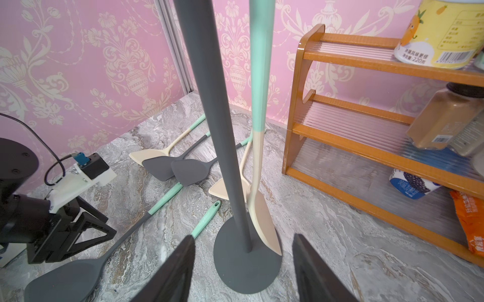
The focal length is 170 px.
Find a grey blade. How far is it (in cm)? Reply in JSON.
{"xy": [190, 170], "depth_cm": 46.7}
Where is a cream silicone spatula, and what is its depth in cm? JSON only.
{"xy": [264, 21], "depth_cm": 8.7}
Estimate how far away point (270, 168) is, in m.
0.484
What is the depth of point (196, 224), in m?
0.392
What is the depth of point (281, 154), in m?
0.513
